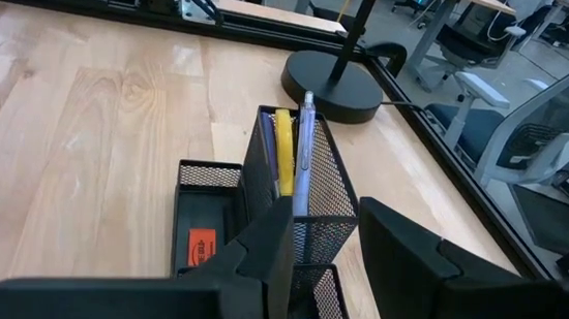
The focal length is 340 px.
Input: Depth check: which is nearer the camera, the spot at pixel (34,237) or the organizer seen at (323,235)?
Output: organizer seen at (323,235)
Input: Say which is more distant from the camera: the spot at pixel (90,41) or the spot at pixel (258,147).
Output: spot at pixel (90,41)
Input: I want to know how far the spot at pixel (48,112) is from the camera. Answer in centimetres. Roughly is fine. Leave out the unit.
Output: 31
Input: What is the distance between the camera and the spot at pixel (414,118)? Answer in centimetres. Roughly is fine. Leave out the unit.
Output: 49
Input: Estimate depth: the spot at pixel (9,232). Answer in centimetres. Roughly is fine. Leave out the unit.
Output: 23
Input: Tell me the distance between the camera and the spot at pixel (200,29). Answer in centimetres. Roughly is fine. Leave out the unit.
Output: 50
